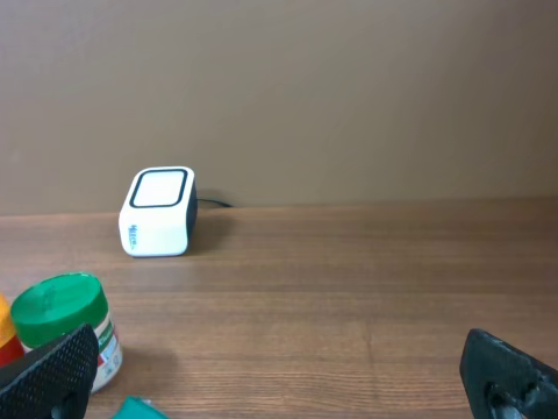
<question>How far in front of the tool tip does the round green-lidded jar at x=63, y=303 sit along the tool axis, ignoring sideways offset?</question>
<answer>6.3 in</answer>
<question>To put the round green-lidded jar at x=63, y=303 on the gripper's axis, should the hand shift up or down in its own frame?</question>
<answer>down</answer>
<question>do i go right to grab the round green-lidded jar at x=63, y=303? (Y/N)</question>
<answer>N</answer>
